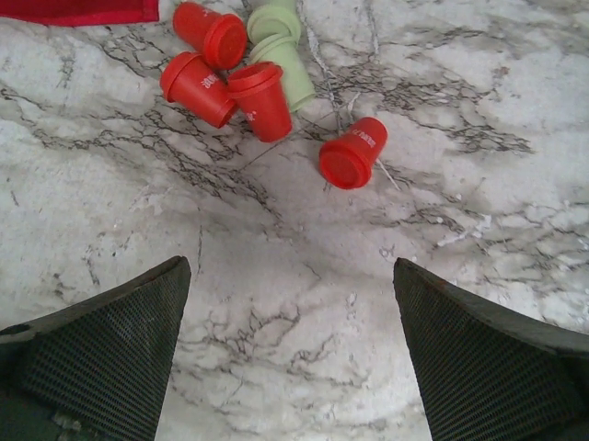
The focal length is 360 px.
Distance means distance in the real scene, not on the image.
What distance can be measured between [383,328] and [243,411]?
97mm

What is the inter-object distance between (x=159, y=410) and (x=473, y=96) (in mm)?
289

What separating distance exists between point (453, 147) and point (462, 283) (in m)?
0.099

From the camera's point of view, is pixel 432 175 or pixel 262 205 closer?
pixel 262 205

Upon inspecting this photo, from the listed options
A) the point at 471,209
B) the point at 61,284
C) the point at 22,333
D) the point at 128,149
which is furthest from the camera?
the point at 471,209

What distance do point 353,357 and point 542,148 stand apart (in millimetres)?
214

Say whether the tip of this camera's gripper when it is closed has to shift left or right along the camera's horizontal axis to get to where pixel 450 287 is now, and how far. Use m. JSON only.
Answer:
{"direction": "right", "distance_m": 0.053}

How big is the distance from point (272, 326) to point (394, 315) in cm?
7.8

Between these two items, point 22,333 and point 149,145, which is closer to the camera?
point 22,333

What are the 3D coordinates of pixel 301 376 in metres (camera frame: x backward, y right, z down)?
(-0.214, 0.004, 0.092)

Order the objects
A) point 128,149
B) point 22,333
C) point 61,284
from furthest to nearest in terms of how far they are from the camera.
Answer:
point 128,149 > point 61,284 > point 22,333

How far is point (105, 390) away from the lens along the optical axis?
87 mm

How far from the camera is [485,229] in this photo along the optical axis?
0.251 meters

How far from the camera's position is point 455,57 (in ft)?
0.923

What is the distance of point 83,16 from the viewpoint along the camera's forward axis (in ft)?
0.802

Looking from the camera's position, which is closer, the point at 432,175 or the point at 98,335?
the point at 98,335

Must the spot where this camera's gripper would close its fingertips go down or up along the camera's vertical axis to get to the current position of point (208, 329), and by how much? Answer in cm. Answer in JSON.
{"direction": "down", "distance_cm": 4.6}

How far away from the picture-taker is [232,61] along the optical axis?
244 mm

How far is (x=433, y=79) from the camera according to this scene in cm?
27.4

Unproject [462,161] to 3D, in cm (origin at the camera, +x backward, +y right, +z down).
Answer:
(-26.1, 12.3, -4.4)

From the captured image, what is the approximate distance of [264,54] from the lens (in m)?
0.224

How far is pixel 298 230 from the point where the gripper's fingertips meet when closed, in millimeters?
86

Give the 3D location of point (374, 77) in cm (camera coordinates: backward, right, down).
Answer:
(-26.8, 6.0, -10.8)

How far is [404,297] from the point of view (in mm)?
136

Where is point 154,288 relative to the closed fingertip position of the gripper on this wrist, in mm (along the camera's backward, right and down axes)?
(35, -39, 4)

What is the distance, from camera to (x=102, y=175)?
22.6cm

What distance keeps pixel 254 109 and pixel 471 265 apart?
176mm
